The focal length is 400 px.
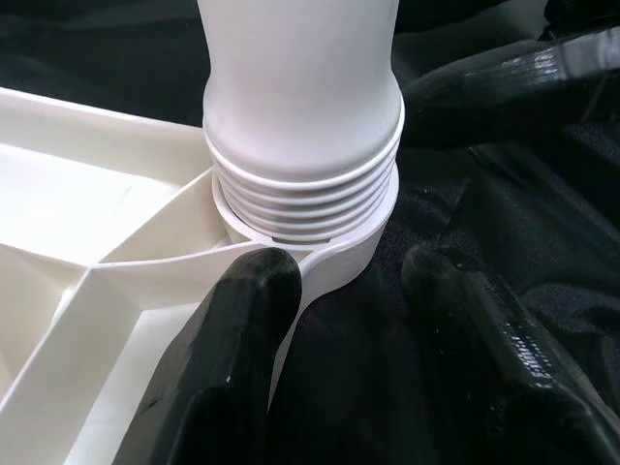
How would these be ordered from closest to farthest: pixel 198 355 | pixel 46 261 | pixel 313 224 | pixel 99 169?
pixel 198 355
pixel 313 224
pixel 46 261
pixel 99 169

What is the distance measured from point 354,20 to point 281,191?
0.121 feet

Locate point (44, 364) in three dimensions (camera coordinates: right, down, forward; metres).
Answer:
(-0.065, 0.033, 0.096)

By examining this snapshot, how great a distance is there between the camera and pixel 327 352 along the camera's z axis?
111mm

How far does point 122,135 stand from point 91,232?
3.7 centimetres

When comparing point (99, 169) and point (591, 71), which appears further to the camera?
point (99, 169)

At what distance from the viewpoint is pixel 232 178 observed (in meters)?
0.09

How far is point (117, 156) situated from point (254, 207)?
87 mm

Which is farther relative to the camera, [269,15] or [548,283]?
[548,283]

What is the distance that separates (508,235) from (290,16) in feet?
0.34

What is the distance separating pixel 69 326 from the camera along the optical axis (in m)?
0.10

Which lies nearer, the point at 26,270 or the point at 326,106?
the point at 326,106

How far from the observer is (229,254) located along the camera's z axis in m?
0.10

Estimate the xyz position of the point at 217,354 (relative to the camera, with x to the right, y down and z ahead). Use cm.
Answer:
(-1.4, 1.9, 6.0)

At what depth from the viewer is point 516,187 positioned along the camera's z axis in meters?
0.14

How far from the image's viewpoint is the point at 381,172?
9.3 centimetres

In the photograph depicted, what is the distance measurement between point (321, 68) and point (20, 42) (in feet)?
0.65

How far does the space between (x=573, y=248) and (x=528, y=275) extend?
0.02m

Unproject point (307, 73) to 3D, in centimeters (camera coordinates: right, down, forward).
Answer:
(-0.1, -2.8, 7.2)

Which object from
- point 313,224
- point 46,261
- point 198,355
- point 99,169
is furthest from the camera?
point 99,169

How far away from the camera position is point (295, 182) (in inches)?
3.36

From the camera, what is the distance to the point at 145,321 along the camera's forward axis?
0.12m

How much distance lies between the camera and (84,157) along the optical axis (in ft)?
0.52
